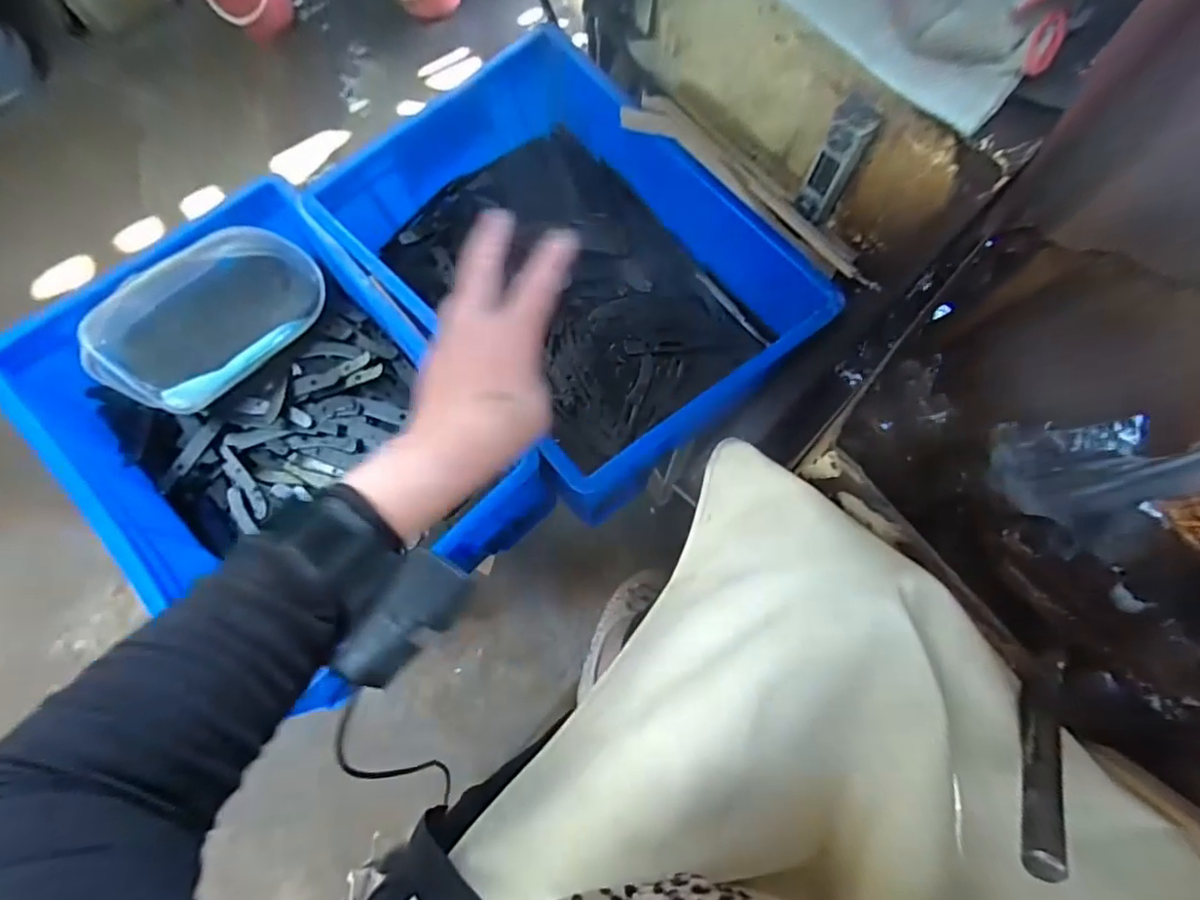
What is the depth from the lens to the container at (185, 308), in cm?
55.5
